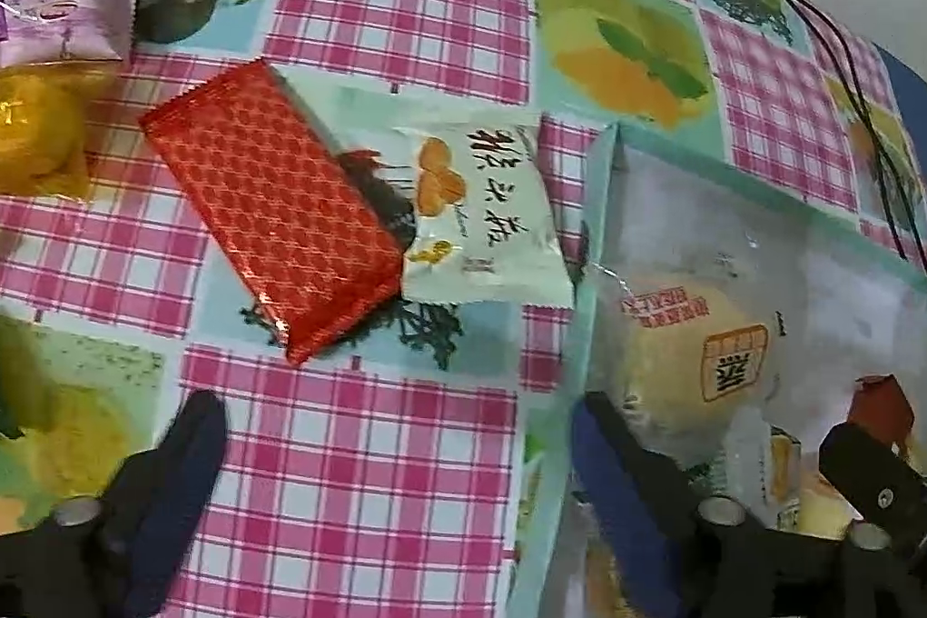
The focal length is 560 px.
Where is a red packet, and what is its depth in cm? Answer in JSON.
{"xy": [279, 205], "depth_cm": 19.8}
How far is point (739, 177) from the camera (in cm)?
22.2
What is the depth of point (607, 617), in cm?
15.8
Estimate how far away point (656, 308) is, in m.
0.166
